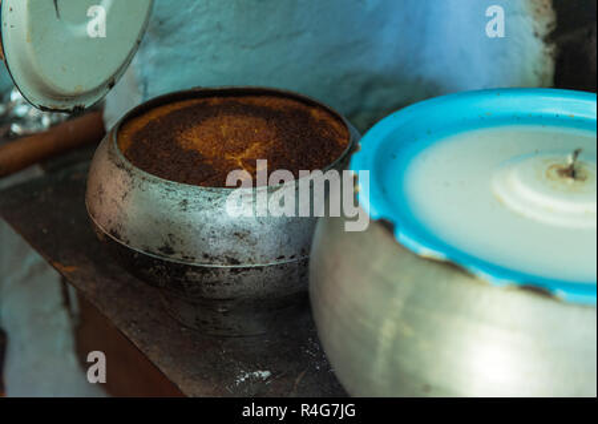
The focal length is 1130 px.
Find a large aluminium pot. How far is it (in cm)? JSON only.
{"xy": [203, 237], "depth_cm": 99.4}
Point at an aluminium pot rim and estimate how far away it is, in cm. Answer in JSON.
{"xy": [231, 93], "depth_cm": 117.8}
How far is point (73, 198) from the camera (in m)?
1.328
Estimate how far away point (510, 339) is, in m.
0.778
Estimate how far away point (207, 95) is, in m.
1.172
